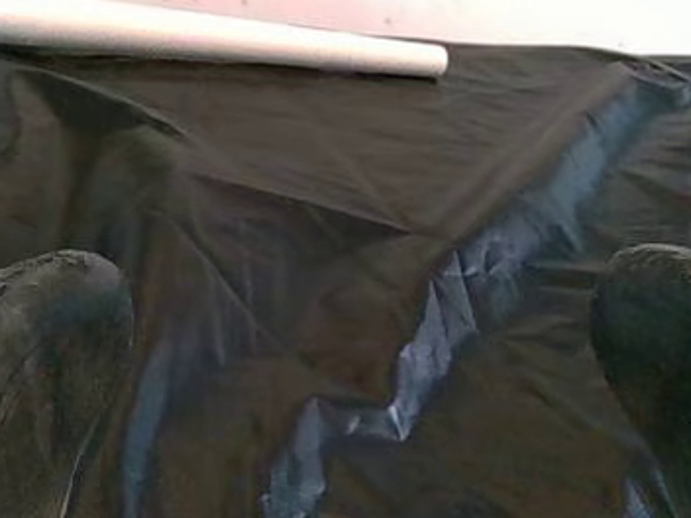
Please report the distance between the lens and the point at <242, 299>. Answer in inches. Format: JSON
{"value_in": 12.0}
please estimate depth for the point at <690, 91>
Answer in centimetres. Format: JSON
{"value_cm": 73.5}
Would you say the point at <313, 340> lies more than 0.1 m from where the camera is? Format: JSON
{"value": true}
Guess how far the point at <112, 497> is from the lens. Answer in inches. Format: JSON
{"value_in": 8.1}
